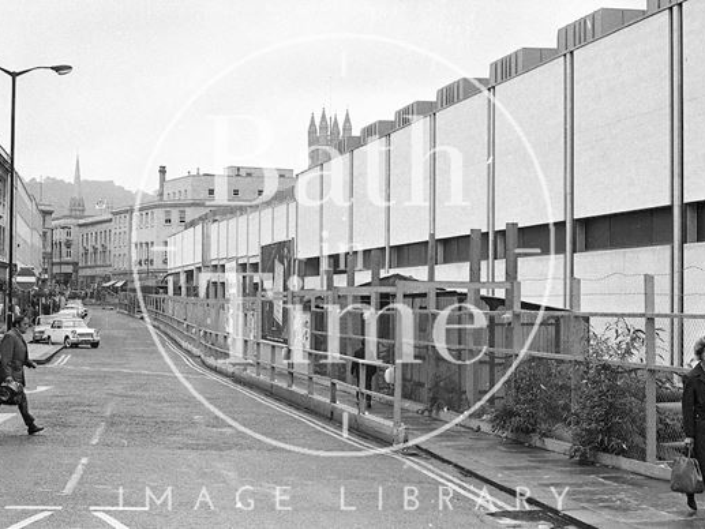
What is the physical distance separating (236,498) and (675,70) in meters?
20.2

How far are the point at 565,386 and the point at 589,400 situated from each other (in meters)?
1.52

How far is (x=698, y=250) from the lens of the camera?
84.6 feet

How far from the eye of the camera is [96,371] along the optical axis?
35.0 meters

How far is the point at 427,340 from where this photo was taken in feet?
67.4

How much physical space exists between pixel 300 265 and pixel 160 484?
159ft

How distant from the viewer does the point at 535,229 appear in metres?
34.6

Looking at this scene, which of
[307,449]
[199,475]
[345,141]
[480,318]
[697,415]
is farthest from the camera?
[345,141]

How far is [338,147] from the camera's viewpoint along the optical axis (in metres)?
61.0

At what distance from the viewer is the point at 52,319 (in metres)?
56.6

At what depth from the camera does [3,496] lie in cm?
1103

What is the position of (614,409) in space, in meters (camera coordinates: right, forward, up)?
(3.63, 13.89, -2.01)

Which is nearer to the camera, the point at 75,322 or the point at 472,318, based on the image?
the point at 472,318

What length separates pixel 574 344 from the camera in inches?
590

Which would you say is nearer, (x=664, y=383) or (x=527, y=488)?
(x=527, y=488)

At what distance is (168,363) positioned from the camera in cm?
4108

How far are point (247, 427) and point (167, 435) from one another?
204 centimetres

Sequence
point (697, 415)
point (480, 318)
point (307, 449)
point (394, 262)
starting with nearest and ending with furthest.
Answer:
point (697, 415) → point (307, 449) → point (480, 318) → point (394, 262)

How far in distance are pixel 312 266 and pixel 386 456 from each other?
154 ft

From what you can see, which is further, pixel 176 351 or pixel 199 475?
pixel 176 351

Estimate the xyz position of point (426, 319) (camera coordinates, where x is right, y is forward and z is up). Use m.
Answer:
(1.53, 20.84, -1.15)

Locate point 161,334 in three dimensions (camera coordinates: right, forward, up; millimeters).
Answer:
(-12950, 67683, -4763)

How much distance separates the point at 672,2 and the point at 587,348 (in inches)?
633
